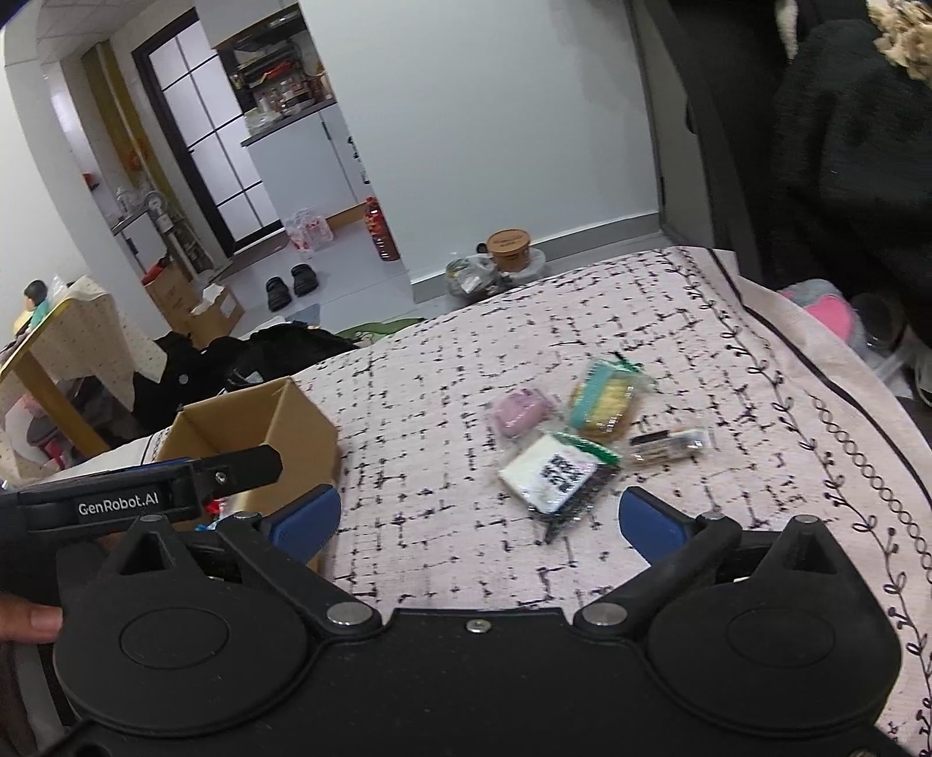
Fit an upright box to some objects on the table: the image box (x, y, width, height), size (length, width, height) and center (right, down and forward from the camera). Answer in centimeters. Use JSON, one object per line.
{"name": "small clear plastic package", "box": [622, 419, 90, 48], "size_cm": [6.3, 2.8, 2.7], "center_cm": [13.5, 4.5, 26.5]}
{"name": "small clear plastic package", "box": [499, 433, 121, 111], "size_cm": [7.6, 6.2, 2.2], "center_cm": [6.5, 6.4, 28.8]}
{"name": "small clear plastic package", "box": [567, 355, 86, 88], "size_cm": [6.4, 4.3, 2.6], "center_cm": [10.5, 1.8, 31.1]}
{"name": "pink packaged item", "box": [492, 387, 61, 51], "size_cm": [4.5, 3.3, 1.9], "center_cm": [4.4, 2.9, 34.0]}

